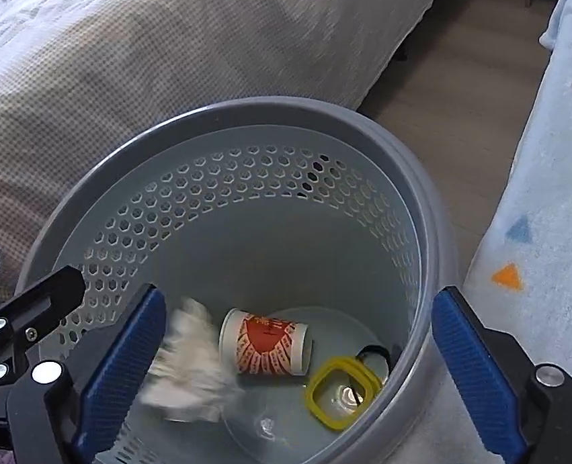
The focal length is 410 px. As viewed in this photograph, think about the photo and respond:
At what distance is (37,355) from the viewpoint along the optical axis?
0.213 meters

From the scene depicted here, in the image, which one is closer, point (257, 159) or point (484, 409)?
point (484, 409)

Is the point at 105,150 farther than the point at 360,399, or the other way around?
the point at 105,150

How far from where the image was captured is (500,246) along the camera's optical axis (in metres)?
0.194

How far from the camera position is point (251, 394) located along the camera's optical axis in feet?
1.277

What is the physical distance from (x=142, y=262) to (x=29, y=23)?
456 mm

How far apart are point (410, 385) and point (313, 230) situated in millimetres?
204

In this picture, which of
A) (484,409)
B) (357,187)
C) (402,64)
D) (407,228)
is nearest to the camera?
(484,409)

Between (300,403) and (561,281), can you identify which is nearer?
(561,281)

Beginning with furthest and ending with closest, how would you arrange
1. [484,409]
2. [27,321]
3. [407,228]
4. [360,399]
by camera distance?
[360,399]
[407,228]
[27,321]
[484,409]

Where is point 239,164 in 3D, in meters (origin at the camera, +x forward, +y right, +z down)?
(0.315, -0.036, -0.052)

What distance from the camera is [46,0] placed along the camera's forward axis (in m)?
0.540

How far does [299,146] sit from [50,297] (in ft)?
0.641

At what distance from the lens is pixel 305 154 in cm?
28.3

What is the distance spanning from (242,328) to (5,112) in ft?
1.093

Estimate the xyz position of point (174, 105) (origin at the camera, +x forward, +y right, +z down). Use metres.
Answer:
(0.482, -0.140, -0.155)

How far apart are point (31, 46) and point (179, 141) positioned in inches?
11.46

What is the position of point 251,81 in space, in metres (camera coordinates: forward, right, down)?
(0.563, -0.051, -0.214)

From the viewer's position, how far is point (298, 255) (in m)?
0.366

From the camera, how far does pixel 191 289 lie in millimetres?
381

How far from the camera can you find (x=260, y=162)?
0.310m

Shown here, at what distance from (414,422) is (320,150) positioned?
0.598 ft

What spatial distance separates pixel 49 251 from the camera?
25.4 centimetres
